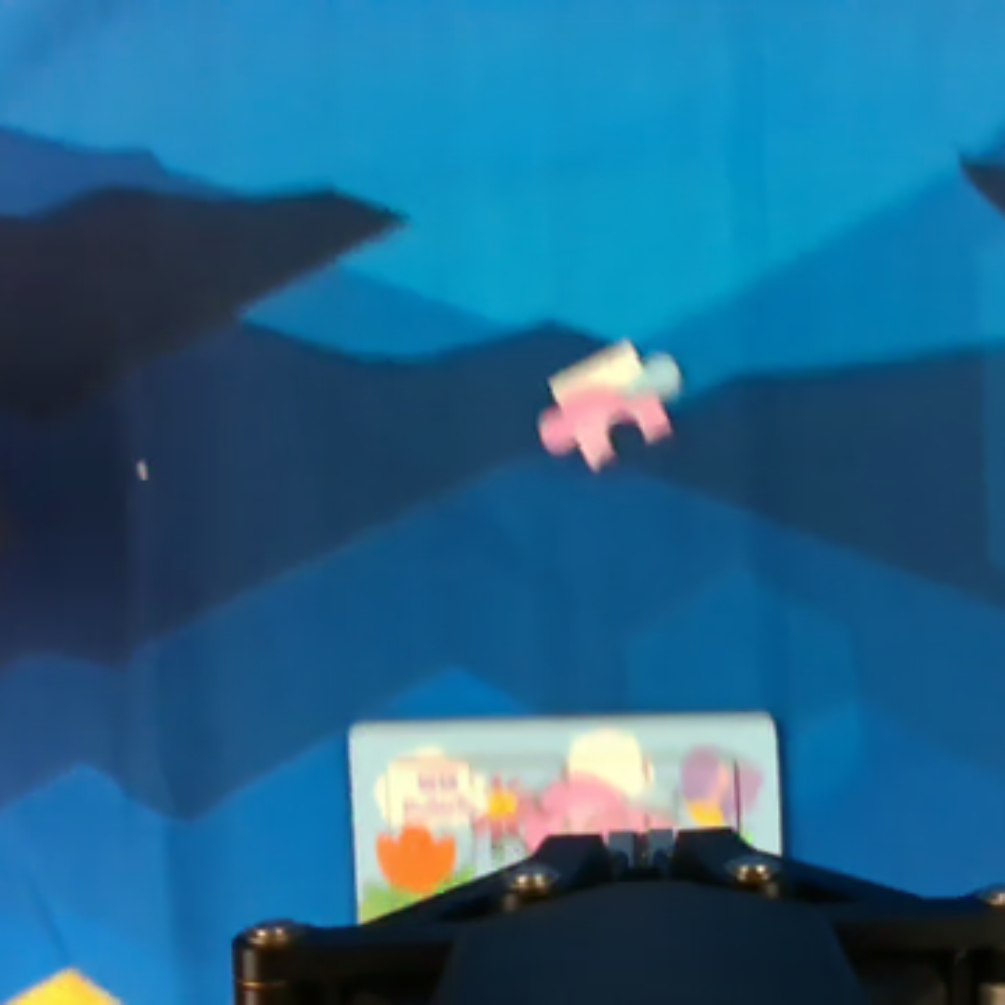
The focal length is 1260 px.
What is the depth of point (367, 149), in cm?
42.3
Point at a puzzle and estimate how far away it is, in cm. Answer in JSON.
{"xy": [473, 785], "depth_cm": 44.3}
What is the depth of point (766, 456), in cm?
42.9
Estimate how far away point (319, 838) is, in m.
0.450
